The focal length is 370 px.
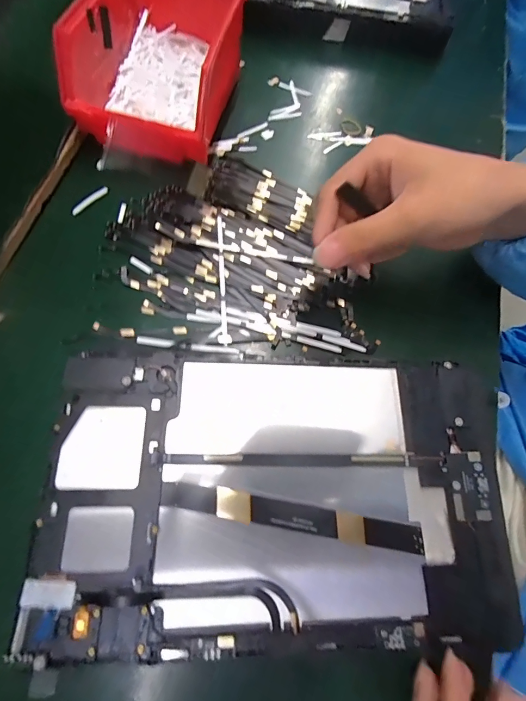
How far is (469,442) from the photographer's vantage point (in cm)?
21.8

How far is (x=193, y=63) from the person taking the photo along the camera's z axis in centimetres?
32.0

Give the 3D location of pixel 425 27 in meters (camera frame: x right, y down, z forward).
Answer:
(0.163, -0.322, 0.367)

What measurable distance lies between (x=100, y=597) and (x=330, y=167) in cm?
33.6

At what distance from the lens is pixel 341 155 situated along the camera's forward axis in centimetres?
32.7

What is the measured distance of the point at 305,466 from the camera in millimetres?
208

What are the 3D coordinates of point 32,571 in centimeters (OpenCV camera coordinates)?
(-10.8, 10.4, 18.1)

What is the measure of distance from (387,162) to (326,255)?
0.061 m

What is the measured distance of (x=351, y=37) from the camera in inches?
14.85

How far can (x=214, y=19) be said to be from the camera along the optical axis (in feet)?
1.036

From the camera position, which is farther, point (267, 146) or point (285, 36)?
point (285, 36)

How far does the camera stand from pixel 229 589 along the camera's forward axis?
0.605 feet

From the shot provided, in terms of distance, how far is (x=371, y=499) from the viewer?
0.204m

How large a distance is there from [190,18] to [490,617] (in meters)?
0.476

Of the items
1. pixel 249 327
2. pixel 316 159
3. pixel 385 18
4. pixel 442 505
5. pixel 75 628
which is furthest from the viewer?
pixel 385 18

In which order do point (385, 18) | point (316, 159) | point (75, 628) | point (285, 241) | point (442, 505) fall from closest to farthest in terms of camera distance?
point (75, 628)
point (442, 505)
point (285, 241)
point (316, 159)
point (385, 18)

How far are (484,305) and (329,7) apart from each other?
0.325 metres

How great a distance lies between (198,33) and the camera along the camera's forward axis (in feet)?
1.078

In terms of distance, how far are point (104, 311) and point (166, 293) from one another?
43 mm

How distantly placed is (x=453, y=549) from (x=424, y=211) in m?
0.182

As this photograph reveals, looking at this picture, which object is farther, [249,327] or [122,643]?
[249,327]

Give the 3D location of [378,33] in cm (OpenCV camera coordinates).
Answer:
(11.8, -32.0, 37.3)

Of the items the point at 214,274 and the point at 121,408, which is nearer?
the point at 121,408
